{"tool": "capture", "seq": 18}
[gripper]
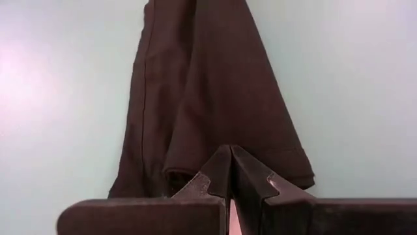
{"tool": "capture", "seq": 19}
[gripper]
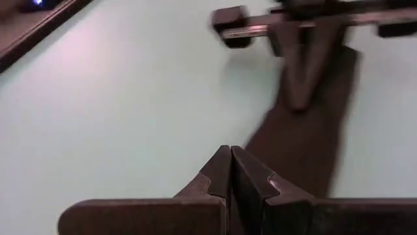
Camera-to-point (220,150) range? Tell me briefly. 0.099 metres.
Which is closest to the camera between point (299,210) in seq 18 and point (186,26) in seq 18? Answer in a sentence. Point (299,210) in seq 18 is closest.
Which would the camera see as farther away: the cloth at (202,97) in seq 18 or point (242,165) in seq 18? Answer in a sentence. The farther one is the cloth at (202,97) in seq 18.
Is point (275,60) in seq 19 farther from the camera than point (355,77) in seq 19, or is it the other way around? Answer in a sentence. It would be point (275,60) in seq 19.
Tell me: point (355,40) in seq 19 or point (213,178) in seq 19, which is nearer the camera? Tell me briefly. Point (213,178) in seq 19.
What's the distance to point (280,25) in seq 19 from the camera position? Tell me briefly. Somewhere near 0.193 metres.
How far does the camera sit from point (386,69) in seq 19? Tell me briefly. Close to 0.212 metres.
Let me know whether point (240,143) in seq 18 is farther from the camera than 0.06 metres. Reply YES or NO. YES
